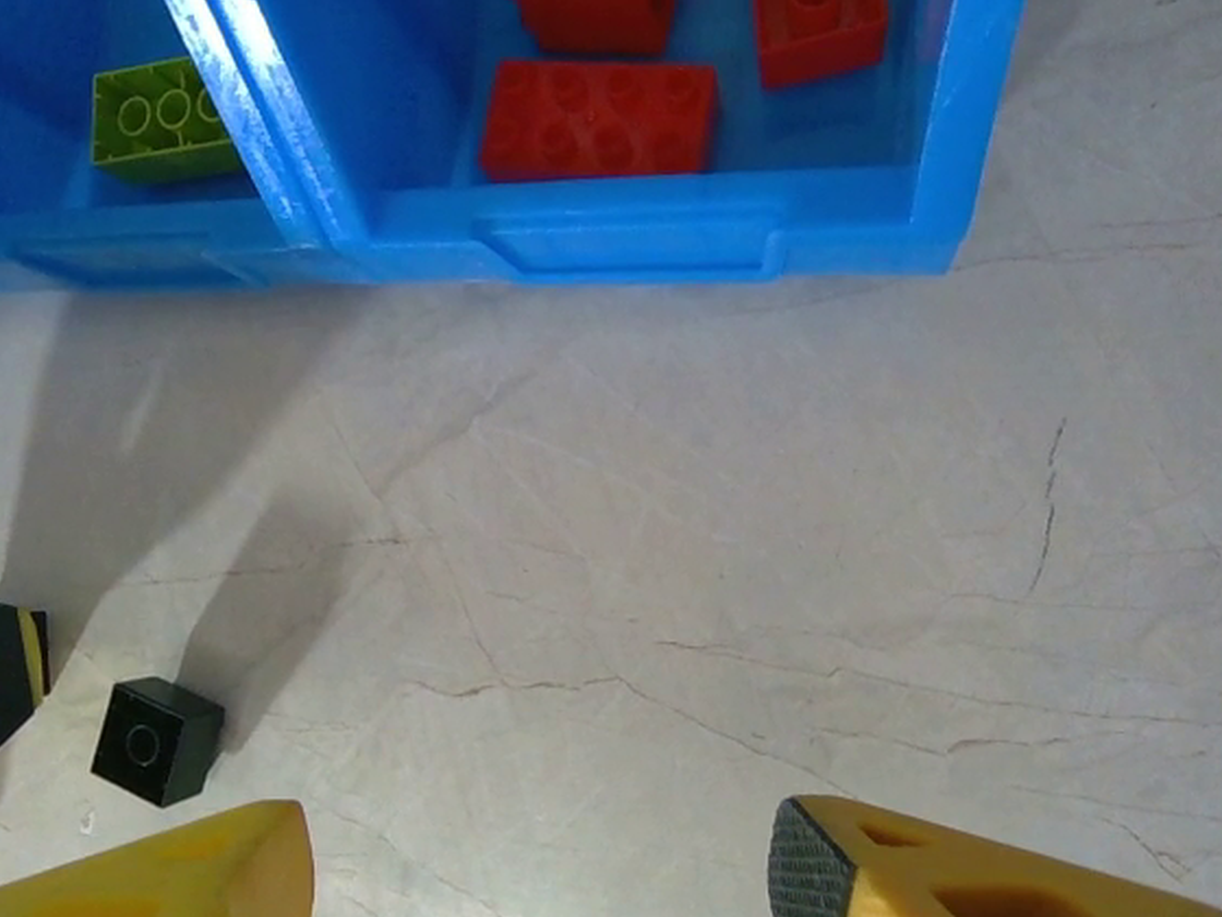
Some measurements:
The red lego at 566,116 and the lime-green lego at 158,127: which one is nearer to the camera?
red lego
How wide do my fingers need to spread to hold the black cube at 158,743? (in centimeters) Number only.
3.6
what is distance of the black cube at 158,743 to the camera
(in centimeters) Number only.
27.6
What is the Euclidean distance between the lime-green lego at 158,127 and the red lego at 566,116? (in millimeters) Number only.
142
